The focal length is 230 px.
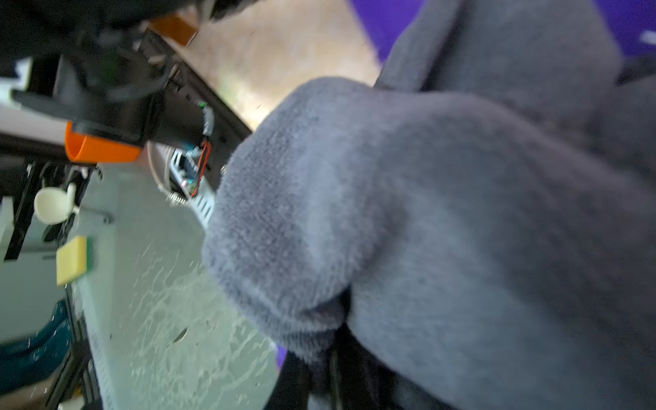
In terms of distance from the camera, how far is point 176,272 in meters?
0.34

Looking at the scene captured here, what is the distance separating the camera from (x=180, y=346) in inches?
12.31

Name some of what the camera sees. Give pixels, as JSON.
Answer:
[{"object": "fuzzy cloth", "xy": [425, 213]}]

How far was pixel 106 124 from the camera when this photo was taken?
0.20m

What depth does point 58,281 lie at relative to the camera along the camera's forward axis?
54.9cm

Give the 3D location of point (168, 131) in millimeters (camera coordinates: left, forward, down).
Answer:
(174, 262, -72)

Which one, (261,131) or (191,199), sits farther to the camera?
(191,199)

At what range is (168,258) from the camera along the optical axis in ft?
1.15

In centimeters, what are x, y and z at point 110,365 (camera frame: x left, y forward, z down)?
(37.8, 41.3, 28.0)

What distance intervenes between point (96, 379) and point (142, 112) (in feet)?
1.71

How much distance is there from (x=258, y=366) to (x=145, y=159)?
1.299 ft

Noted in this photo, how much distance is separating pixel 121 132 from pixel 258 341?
232mm

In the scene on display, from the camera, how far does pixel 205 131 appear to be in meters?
0.30

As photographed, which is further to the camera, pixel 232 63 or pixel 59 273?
pixel 59 273

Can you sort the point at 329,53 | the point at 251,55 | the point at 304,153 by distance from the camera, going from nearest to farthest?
the point at 304,153 < the point at 329,53 < the point at 251,55

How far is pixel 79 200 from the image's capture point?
0.60 metres

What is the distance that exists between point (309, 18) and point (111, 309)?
0.57 meters

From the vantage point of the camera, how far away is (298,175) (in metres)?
0.06
